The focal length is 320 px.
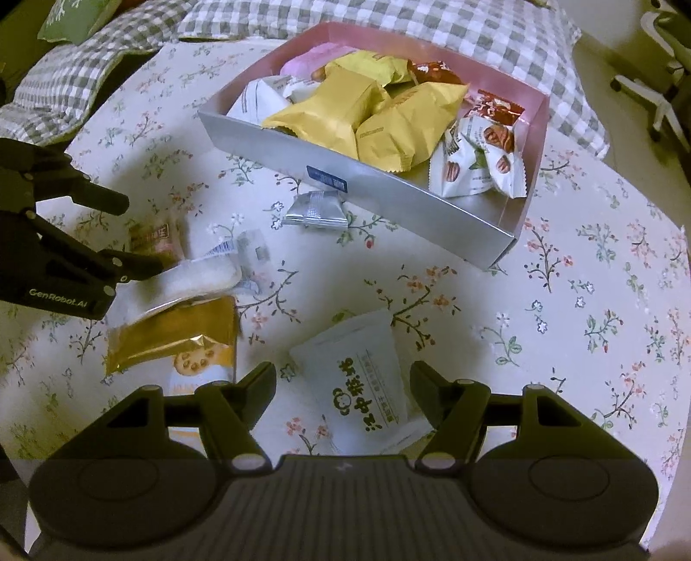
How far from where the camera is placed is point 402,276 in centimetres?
20.2

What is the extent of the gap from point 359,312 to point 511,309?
10.4 centimetres

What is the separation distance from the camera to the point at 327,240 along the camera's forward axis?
213 millimetres

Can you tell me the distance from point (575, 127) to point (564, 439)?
0.355 m

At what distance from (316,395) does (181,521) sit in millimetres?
128

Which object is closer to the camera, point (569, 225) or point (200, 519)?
point (200, 519)

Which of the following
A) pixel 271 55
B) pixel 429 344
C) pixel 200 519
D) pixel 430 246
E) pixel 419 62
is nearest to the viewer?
pixel 200 519

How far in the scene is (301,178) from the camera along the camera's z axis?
0.745ft

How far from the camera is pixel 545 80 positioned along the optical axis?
231mm

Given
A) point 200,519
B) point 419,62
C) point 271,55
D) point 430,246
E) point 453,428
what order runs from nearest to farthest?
1. point 200,519
2. point 453,428
3. point 430,246
4. point 271,55
5. point 419,62

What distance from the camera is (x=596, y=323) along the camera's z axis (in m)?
0.190

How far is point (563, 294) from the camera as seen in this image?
0.198 m

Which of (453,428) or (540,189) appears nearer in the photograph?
(453,428)

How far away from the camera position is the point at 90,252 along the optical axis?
0.427ft

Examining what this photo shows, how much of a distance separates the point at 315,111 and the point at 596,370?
0.895 ft

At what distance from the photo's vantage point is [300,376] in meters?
0.182

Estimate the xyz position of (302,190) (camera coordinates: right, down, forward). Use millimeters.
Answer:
(-30, -77, 231)

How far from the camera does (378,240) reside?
0.211 metres

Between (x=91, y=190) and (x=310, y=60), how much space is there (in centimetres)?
22.0

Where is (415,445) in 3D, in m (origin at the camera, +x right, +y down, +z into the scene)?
(0.042, 0.087, 0.166)

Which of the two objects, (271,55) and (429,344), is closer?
(429,344)

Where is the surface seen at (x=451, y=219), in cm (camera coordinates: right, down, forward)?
(6.3, -4.3, 17.7)

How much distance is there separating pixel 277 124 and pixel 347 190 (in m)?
0.068
